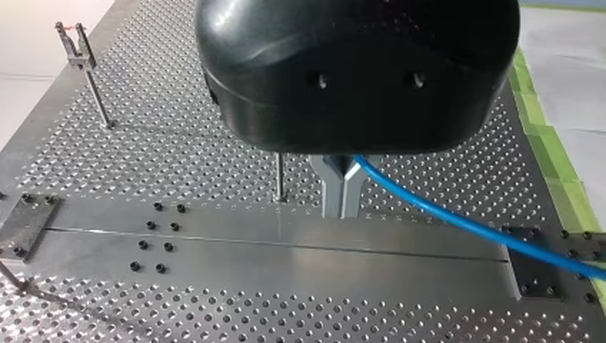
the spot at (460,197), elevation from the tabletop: 0 in
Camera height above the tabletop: 18 in
